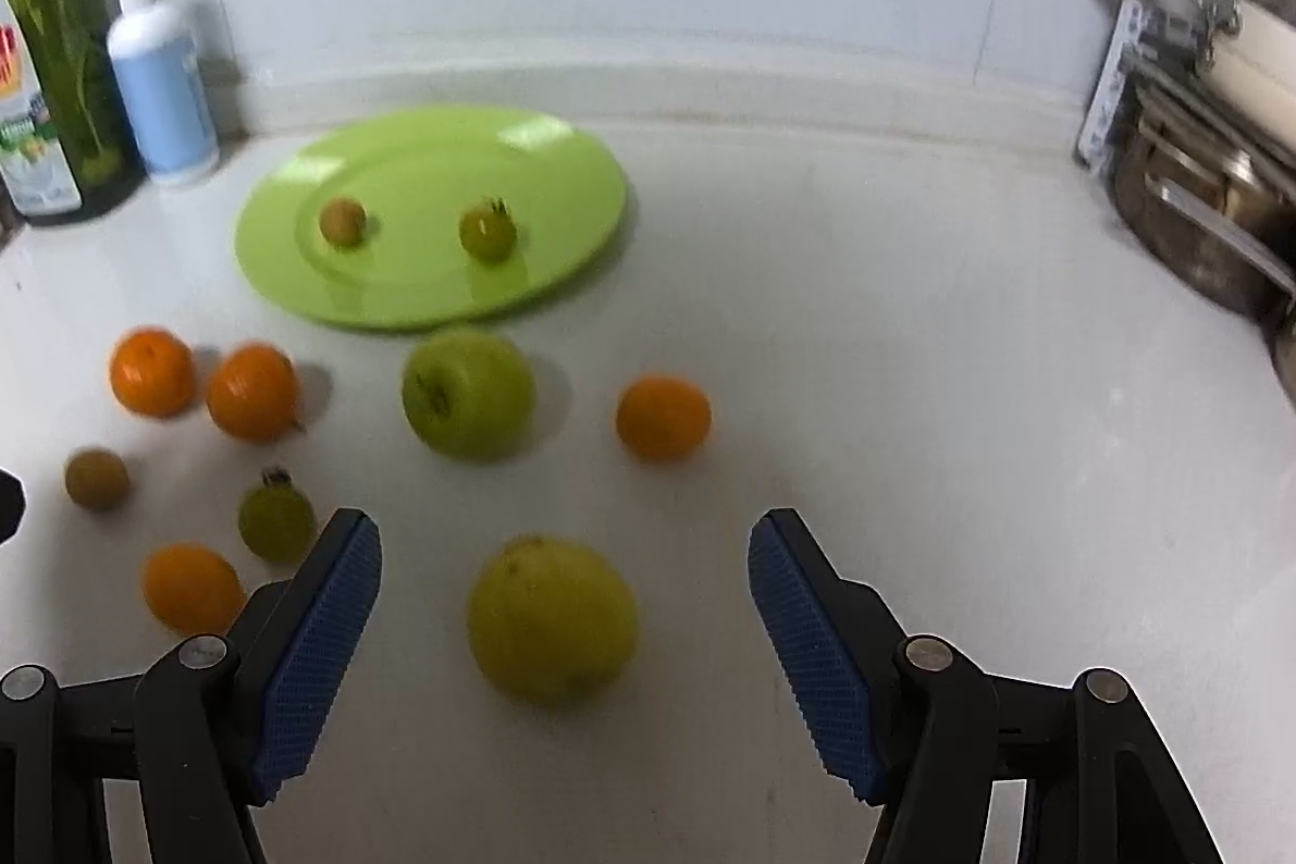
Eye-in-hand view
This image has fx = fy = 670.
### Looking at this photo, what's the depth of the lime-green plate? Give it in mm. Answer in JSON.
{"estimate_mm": 409}

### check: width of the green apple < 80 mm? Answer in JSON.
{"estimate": true}

